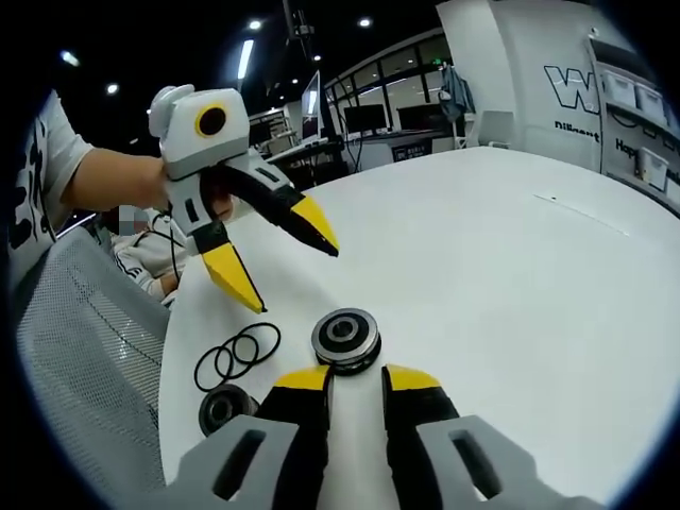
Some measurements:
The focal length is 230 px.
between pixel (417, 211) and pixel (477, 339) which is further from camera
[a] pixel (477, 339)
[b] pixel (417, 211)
b
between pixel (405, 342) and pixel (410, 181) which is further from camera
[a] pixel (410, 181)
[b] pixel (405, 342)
a
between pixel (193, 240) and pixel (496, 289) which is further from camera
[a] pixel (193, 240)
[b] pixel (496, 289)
b
